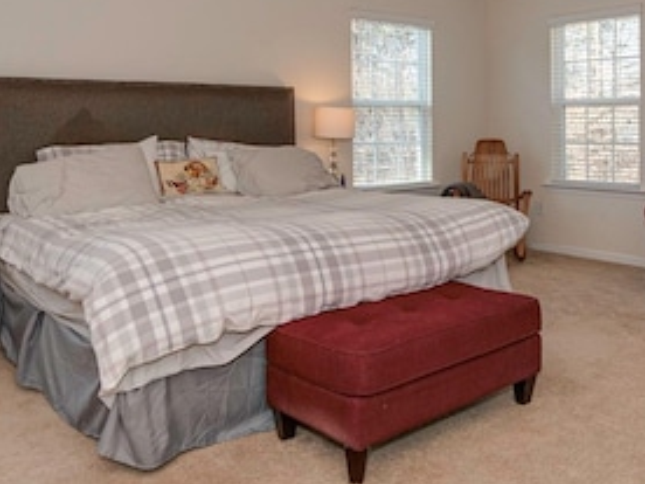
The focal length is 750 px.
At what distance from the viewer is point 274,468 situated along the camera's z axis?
2849 millimetres

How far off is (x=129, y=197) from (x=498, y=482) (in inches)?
103

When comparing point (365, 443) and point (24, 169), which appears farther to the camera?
point (24, 169)

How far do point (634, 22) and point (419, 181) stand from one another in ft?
7.54

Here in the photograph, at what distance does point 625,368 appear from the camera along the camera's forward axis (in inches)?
142

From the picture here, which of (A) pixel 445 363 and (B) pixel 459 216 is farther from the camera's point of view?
(B) pixel 459 216

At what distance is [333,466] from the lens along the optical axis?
2829 mm

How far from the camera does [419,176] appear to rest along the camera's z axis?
6.65 meters

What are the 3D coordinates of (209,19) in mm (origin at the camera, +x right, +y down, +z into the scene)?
(-787, -1583, 5341)

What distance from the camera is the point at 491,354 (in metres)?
3.00

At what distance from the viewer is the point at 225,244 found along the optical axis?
3.05m

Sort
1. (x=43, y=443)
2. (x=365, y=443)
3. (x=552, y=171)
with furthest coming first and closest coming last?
(x=552, y=171) → (x=43, y=443) → (x=365, y=443)

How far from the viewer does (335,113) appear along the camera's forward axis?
219 inches

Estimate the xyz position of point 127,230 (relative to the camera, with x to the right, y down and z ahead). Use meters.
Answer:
(-0.82, -0.07, 3.45)

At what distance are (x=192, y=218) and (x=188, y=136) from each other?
64.4 inches

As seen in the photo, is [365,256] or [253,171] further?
[253,171]

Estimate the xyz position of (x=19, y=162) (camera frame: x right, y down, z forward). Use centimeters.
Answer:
(-172, -49, 469)

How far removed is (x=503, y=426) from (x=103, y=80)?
334cm

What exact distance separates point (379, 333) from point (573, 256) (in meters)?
4.12

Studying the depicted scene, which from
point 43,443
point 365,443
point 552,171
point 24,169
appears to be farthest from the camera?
point 552,171

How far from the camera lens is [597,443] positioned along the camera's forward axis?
9.29 ft

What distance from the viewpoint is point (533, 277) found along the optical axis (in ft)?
18.6

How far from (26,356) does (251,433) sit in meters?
1.30
